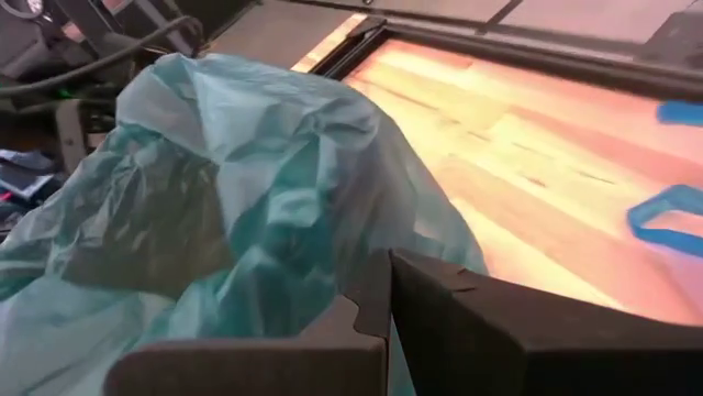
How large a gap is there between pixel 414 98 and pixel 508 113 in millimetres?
141

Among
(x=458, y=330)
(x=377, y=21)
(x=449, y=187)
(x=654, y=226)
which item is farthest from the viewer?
(x=377, y=21)

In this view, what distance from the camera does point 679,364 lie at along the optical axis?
0.111 feet

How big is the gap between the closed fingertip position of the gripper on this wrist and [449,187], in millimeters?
292

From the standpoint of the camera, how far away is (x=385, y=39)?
25.10 inches

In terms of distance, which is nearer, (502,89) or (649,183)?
(649,183)

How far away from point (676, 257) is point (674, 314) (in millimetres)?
37

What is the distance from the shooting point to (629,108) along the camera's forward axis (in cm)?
33.6

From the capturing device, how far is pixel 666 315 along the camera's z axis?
0.769 feet

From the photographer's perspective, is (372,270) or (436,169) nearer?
(372,270)

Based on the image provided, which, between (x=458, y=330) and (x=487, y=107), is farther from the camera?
(x=487, y=107)

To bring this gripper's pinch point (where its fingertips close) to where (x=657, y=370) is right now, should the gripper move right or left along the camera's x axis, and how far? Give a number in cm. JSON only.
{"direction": "right", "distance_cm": 1.9}

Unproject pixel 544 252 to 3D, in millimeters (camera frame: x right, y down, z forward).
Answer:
(161, 44, 295)

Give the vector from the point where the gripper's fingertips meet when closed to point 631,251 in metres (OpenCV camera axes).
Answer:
(0.201, 0.020, 0.157)

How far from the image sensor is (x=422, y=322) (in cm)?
6.4

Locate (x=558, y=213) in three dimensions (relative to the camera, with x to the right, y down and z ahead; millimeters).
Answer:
(181, 12, 309)

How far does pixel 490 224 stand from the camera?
13.15 inches

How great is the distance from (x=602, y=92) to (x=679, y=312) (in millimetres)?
227

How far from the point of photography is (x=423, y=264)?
85mm

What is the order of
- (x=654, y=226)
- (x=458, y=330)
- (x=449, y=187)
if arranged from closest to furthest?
1. (x=458, y=330)
2. (x=654, y=226)
3. (x=449, y=187)

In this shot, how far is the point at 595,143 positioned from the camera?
33.2cm

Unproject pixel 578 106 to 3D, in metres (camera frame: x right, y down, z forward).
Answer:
(0.234, -0.097, 0.364)

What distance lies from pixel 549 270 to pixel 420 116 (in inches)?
10.31

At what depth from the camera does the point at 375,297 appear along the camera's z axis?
0.074 meters

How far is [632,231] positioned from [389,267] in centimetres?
27.6

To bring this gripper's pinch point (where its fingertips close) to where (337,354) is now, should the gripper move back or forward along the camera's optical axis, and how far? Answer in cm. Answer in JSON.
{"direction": "back", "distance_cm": 7.3}
